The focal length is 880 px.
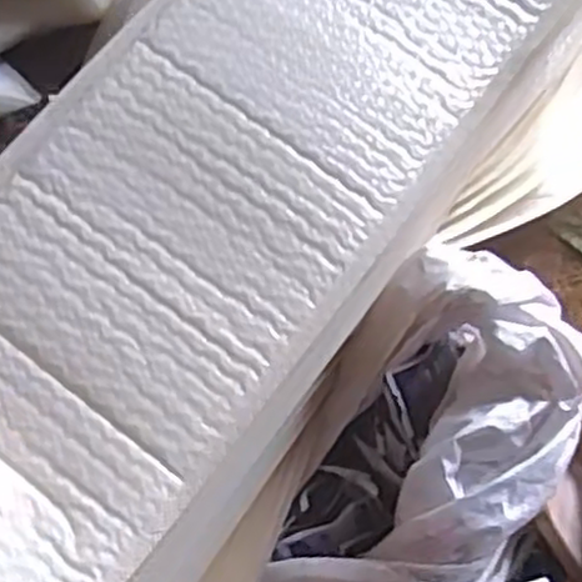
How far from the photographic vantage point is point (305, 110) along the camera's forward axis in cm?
44.4

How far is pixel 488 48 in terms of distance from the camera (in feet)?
1.544

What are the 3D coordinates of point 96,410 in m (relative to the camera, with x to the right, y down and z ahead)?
(-0.089, 0.054, 0.401)

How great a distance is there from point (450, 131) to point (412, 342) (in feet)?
0.501

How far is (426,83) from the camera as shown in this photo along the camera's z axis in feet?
1.504

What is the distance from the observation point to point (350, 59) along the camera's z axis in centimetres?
45.7

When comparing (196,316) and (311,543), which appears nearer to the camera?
(196,316)

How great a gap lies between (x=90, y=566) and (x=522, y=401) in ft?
0.942

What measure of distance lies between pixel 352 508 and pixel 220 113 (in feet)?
0.981

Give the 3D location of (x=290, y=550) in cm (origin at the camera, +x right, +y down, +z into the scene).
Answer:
(-0.1, 17.2, 59.8)

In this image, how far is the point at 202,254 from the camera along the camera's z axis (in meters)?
0.423

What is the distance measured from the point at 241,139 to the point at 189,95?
3.6 centimetres

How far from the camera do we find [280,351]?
413 mm

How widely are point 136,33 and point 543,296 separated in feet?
0.972

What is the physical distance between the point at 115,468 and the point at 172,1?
0.797ft

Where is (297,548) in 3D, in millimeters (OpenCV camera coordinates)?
(4, 172, 599)

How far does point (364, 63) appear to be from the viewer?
0.457 metres

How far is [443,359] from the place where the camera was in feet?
1.909

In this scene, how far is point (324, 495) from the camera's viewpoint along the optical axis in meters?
0.627

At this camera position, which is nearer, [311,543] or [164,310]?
[164,310]
